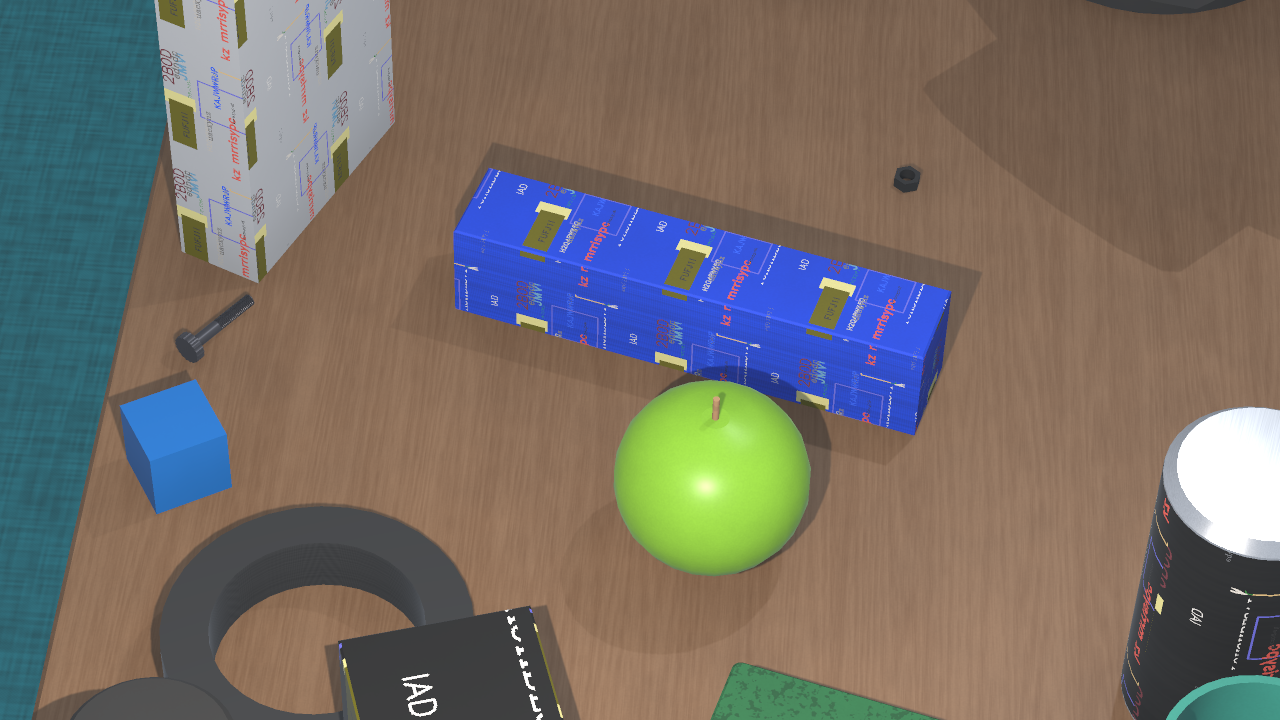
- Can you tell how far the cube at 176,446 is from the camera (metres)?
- about 1.27 meters
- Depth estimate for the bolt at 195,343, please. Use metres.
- about 1.34 meters
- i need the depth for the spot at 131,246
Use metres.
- about 2.53 meters
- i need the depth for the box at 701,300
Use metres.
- about 1.31 meters
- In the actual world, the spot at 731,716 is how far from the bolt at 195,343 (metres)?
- about 0.28 meters
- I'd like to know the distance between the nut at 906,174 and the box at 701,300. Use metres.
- about 0.15 meters
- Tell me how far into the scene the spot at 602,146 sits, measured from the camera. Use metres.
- about 1.43 meters
